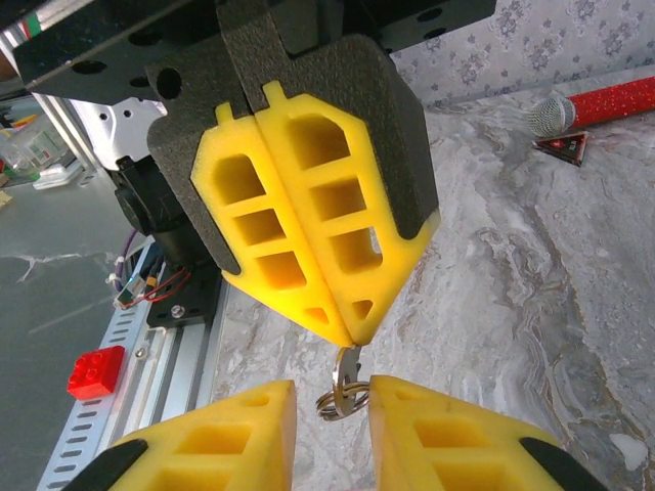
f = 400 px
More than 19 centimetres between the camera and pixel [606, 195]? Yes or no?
yes
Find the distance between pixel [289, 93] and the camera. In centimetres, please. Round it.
7 centimetres
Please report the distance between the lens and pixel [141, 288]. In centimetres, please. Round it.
45 centimetres
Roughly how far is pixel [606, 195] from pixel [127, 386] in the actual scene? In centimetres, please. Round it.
51 centimetres
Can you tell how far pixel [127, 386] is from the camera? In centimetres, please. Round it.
36 centimetres
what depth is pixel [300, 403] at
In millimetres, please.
316 millimetres
